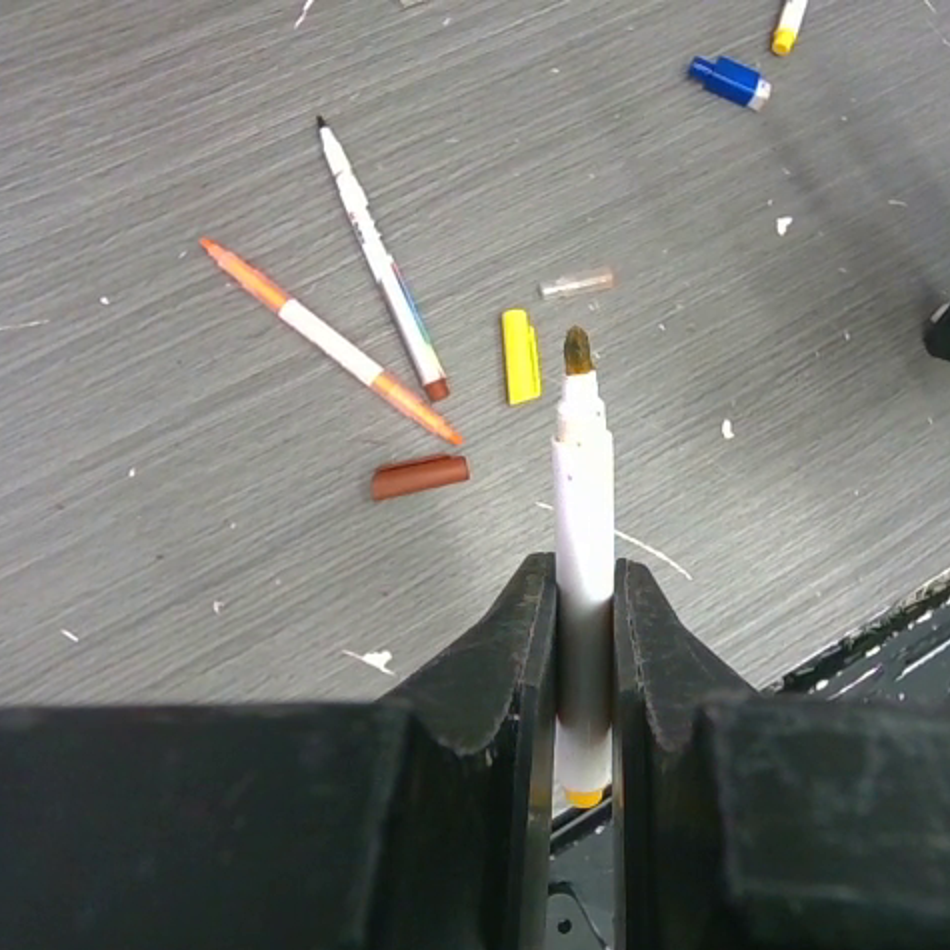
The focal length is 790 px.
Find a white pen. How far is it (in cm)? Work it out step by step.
Location: (379, 259)
Endpoints: (318, 119), (442, 399)
Apparent span = √((442 - 318)² + (399 - 119)²) = 306 px
Real span ≈ 13.6 cm
Depth = focal length × real span / apparent span = 790 × 13.6 / 306 = 35.1 cm
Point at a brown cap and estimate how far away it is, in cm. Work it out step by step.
Location: (433, 471)
Endpoints: (372, 485), (467, 463)
Apparent span = √((467 - 372)² + (485 - 463)²) = 98 px
Real span ≈ 4.1 cm
Depth = focal length × real span / apparent span = 790 × 4.1 / 98 = 33.1 cm
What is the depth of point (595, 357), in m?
0.362
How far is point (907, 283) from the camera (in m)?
0.395
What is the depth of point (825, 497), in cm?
37.9
